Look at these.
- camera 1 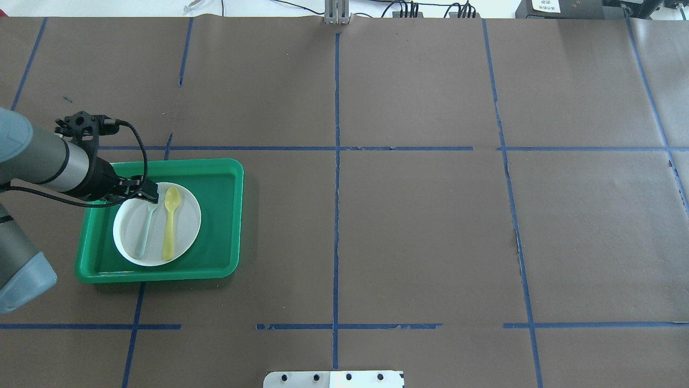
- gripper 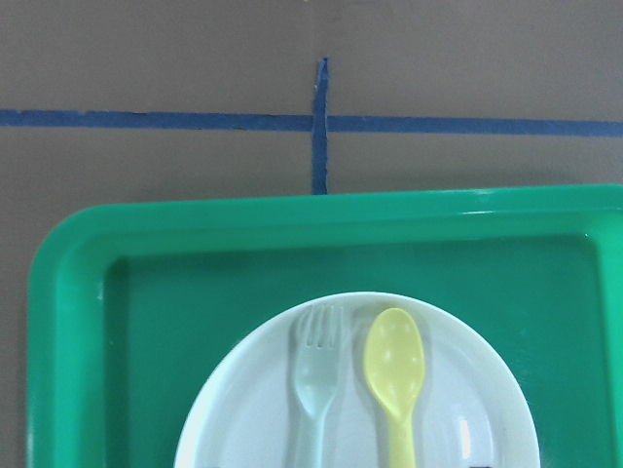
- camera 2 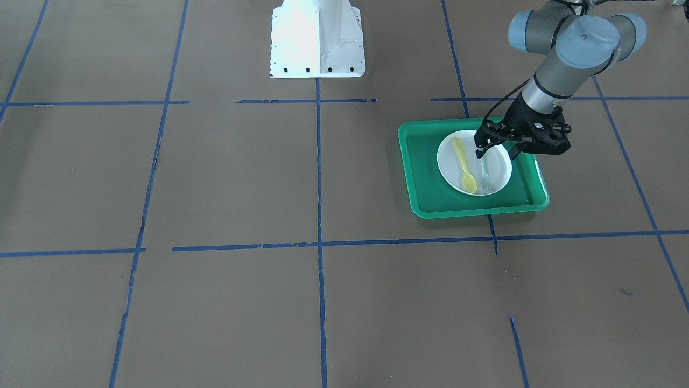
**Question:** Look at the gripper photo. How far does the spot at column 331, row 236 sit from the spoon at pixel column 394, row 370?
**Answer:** roughly 79 mm

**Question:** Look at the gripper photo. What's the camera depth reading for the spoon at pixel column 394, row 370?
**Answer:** Roughly 238 mm.

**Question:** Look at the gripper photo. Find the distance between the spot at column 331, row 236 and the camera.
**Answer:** Maybe 247 mm.

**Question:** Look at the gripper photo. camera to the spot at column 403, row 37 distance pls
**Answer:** Close to 275 mm.

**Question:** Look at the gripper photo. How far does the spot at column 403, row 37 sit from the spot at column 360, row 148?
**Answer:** They're about 75 mm apart.

